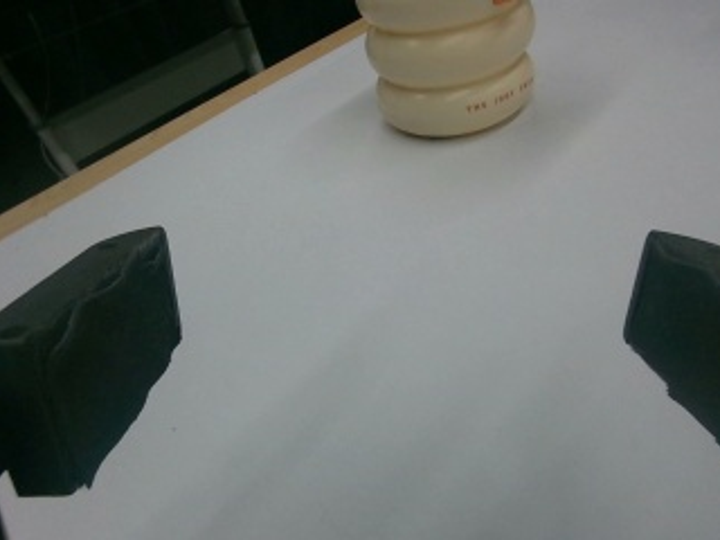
Of the spot at (x=572, y=174) and the spot at (x=381, y=124), the more distant from the viewpoint is the spot at (x=381, y=124).
In this image, the depth of the spot at (x=55, y=154) is roughly 148.0 cm.
The spot at (x=424, y=302) lies at roughly 20.9 cm from the camera.
The scene depth at the spot at (x=147, y=358) is 8.1 cm.
From the lens, the spot at (x=426, y=412) is about 17.0 cm away.
The range from the camera to the spot at (x=46, y=86) is 143.0 cm.
The distance separating the spot at (x=426, y=412) and the spot at (x=572, y=174) is roughly 15.8 cm.
